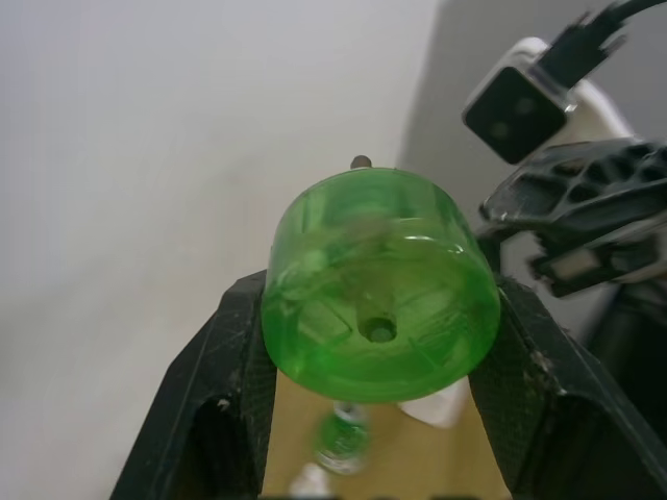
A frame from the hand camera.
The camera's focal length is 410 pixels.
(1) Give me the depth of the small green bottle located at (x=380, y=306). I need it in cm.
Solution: 6.8
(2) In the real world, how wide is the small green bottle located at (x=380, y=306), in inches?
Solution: 1.5
